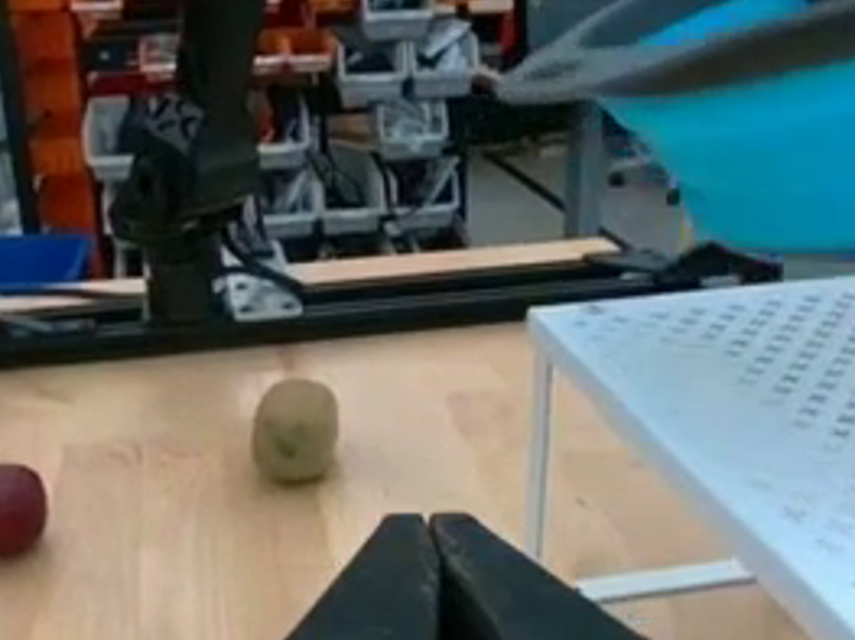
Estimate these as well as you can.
Prompt: Width of the brown-green oval fruit near (297, 407) please. Use cm. Round it. Spell it out.
Response: four centimetres

Prompt: Compute the depth of the brown-green oval fruit near (297, 407) in camera coordinates. Use cm. Round it. Spell it out.
Response: fifty-seven centimetres

